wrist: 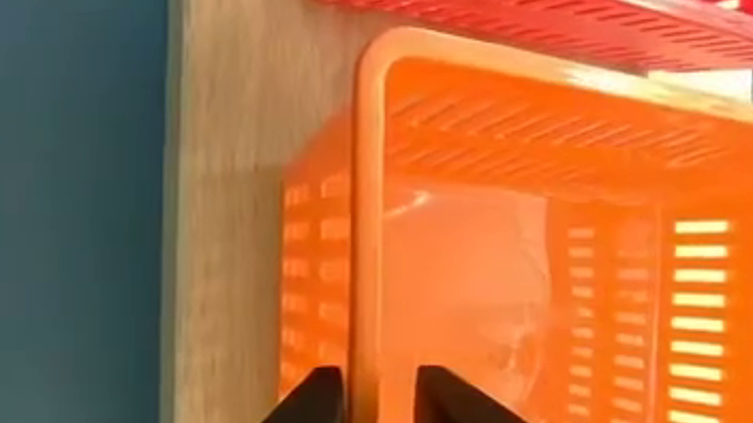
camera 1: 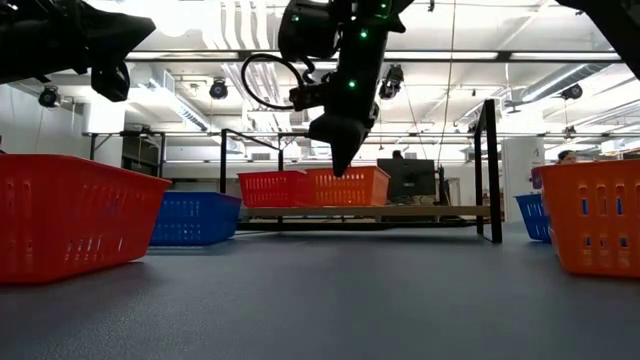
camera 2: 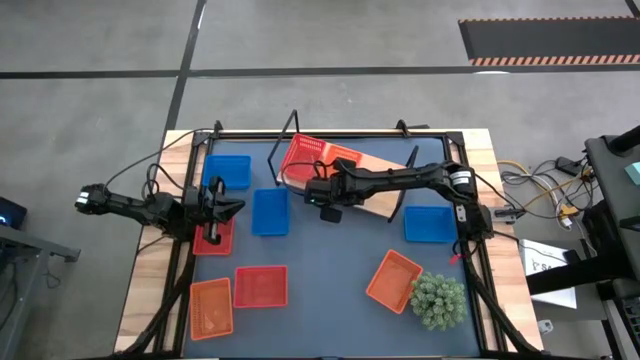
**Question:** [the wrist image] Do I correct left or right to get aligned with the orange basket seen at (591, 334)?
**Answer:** It's right for the orange basket seen at (591, 334).

